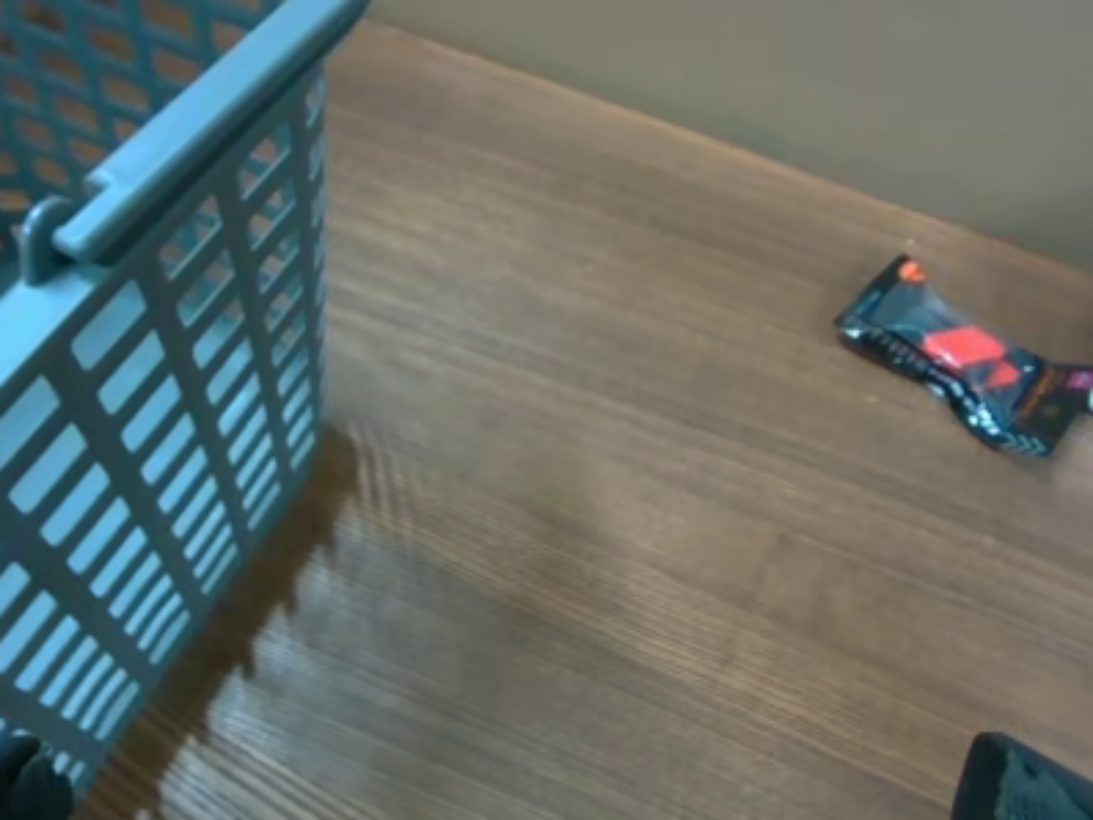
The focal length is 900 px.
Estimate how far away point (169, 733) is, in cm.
41.3
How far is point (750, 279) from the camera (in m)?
0.573
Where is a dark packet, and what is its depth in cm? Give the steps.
Pixel: (1014, 394)
Endpoints: (860, 296), (1070, 423)
Size in pixels = sqrt((1070 - 860)^2 + (423 - 296)^2) = 245 px
True size ≈ 13.9 cm
Depth = focal length * true size / size in pixels = 900 * 13.9 / 245 = 51.1 cm
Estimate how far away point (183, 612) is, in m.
0.381
